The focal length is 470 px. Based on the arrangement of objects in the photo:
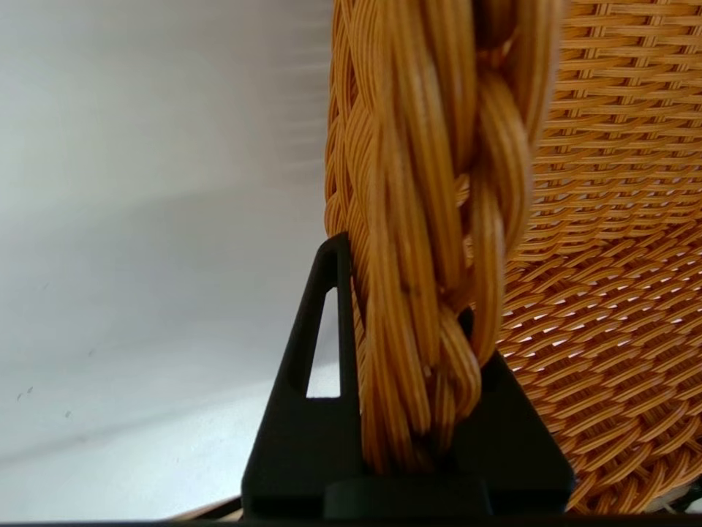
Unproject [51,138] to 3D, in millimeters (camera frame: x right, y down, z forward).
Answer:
(-84, -35, 131)

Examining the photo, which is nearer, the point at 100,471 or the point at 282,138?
the point at 282,138

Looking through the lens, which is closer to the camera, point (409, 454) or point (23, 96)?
point (409, 454)

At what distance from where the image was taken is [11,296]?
151mm

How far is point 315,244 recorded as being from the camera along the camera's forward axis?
0.182 m

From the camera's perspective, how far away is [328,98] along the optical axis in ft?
0.503

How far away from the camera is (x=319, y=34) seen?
0.141 m

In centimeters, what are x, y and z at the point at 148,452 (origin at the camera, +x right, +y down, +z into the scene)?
(-9.3, 8.7, 21.4)

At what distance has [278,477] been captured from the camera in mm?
68

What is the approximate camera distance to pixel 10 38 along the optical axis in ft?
0.380

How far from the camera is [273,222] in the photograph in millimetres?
171

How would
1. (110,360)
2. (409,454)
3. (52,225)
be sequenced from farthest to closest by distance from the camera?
(110,360)
(52,225)
(409,454)

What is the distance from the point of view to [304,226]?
17.6 cm

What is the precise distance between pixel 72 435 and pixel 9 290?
75 mm

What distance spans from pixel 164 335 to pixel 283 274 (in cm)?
5.2

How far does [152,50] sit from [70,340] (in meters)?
0.106

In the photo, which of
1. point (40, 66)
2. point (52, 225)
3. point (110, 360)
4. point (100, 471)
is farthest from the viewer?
point (100, 471)

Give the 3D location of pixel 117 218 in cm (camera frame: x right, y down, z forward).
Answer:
(-7.5, -1.4, 15.0)

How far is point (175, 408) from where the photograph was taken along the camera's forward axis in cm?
20.4

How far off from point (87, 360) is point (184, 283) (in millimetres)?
48

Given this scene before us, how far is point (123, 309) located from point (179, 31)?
0.097 meters

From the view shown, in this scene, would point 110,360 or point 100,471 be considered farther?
point 100,471

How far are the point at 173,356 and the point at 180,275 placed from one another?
0.040 m
